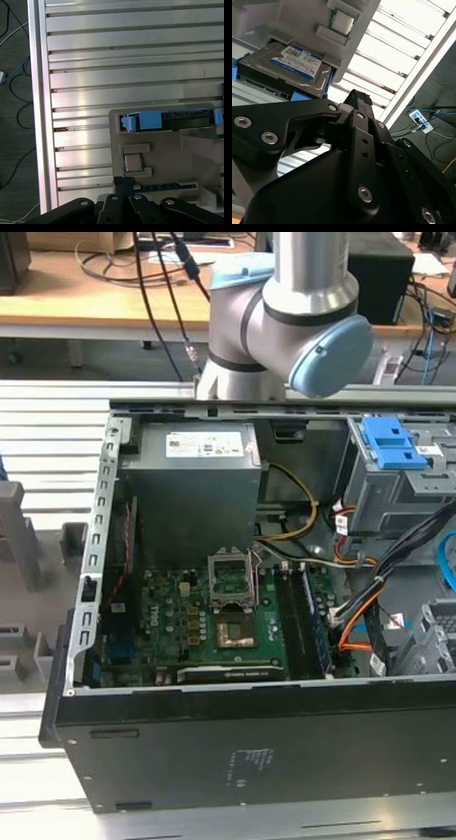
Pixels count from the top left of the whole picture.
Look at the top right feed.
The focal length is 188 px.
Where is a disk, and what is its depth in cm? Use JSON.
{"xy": [297, 64], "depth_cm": 26.7}
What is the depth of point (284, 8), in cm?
30.7
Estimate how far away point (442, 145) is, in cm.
151.0
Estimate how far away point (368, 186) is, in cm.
6.8
